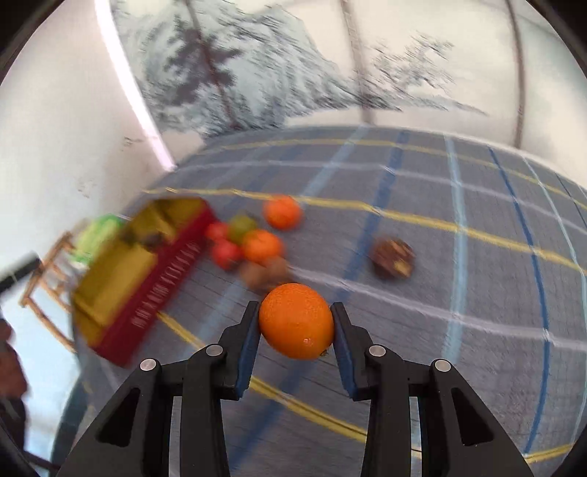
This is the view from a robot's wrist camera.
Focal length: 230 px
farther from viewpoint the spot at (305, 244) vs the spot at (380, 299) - The spot at (305, 244)
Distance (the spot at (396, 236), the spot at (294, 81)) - 0.64 m
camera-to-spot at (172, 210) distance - 0.34 m
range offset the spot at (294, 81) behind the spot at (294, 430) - 0.46 m
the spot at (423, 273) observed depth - 0.18 m
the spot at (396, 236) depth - 0.22 m
